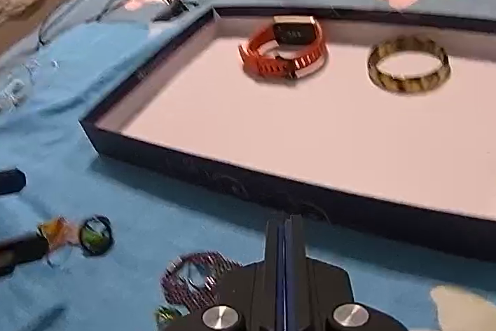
- How wide is the watch at <290, 32> where the fingers would close on it? Roughly is fine.
- About 3 inches.
- what's the real distance the watch at <290, 32> to the box at <434, 168>
Roughly is fine.
- About 7 inches.
- In terms of depth, which comes first from the camera: the watch at <290, 32> or the box?
- The box.
